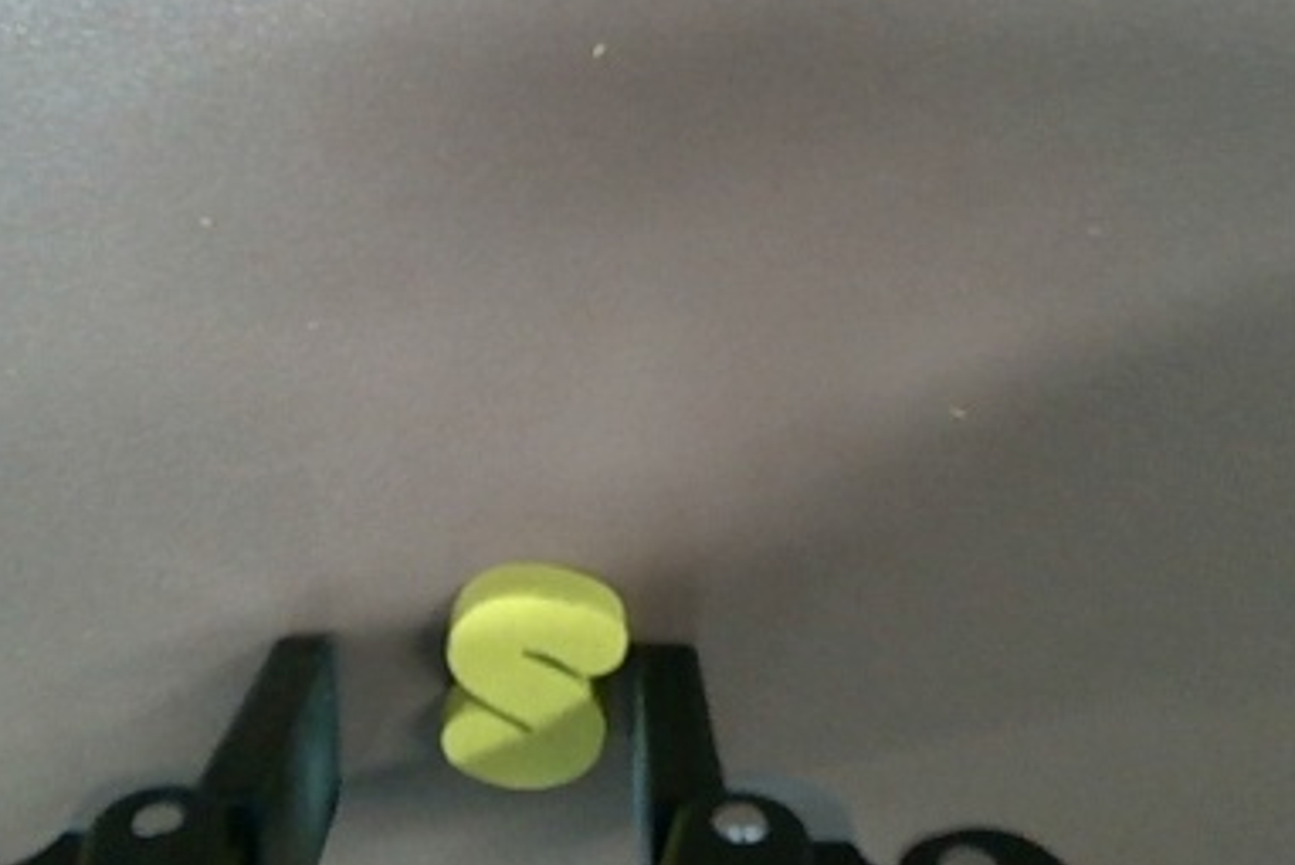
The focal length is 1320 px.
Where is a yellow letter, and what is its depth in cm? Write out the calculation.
Pixel: (537, 625)
Edge pixels: (527, 789), (542, 566)
Size in pixels = √((542 - 527)² + (789 - 566)²) = 224 px
True size ≈ 2.6 cm
Depth = focal length · true size / size in pixels = 1320 · 2.6 / 224 = 15.3 cm
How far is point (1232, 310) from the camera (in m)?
0.145
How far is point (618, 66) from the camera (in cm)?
14.2
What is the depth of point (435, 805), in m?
0.158
